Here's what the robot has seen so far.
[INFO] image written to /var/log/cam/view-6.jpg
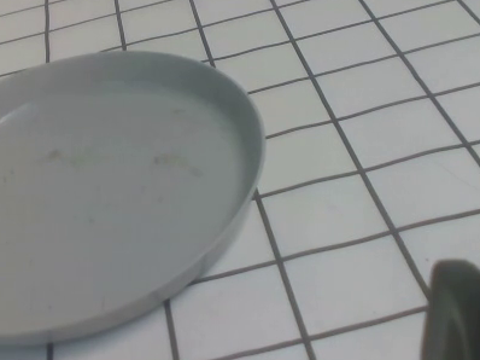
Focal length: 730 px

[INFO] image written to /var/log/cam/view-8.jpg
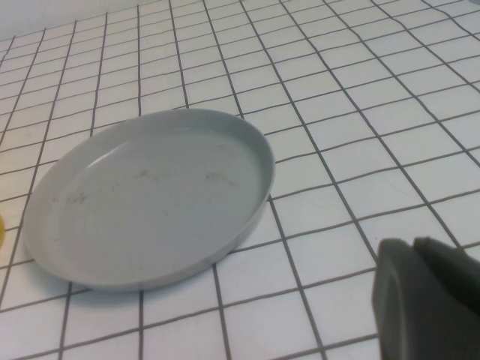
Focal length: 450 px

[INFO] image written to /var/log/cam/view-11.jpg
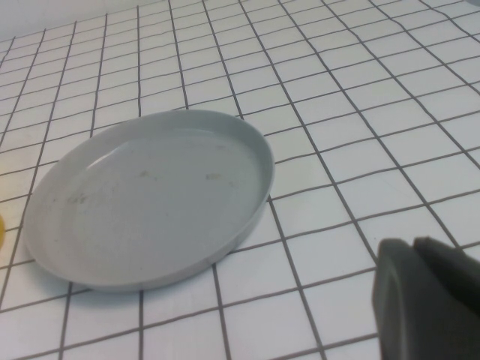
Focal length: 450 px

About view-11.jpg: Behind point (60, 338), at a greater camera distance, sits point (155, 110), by 18.1 cm.
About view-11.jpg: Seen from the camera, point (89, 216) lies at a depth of 35.4 cm.
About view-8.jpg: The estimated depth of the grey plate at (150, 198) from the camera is 35.5 cm.
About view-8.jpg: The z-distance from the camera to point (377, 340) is 24.1 cm.
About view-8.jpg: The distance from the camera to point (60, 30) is 67.5 cm.
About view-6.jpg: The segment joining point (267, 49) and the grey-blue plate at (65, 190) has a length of 14.7 cm.
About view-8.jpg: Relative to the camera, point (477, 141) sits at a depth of 34.0 cm.
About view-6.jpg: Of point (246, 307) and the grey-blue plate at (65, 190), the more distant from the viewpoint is the grey-blue plate at (65, 190).
